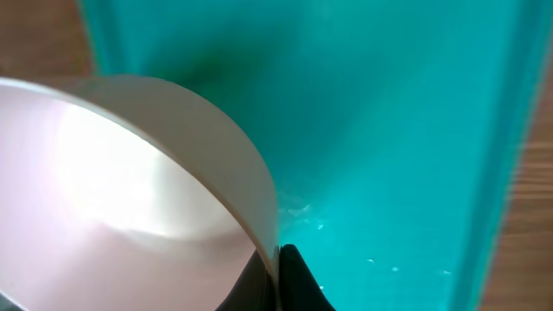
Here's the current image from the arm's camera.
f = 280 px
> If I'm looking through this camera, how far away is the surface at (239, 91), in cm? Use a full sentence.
The surface at (239, 91) appears at a camera distance of 21.7 cm.
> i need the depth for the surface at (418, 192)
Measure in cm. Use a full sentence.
The camera is separated from the surface at (418, 192) by 24.1 cm.
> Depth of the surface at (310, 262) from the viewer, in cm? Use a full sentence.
In camera coordinates, the surface at (310, 262) has a depth of 27.3 cm.
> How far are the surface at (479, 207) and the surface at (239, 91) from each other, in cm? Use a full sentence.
The actual distance between the surface at (479, 207) and the surface at (239, 91) is close to 22.6 cm.
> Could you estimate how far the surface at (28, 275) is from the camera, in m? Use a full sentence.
In camera coordinates, the surface at (28, 275) has a depth of 0.115 m.
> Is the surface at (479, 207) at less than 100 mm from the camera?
No.
